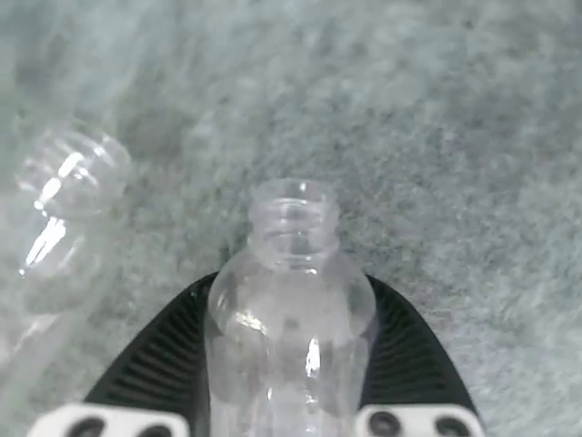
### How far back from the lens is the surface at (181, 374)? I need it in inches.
3.6 in

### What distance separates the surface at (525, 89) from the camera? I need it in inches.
4.2 in

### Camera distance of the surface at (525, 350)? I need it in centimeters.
13.6 cm

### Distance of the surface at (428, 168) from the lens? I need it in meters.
0.114 m

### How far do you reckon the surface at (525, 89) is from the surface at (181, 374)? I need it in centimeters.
10.9 cm

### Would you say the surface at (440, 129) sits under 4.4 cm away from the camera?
no

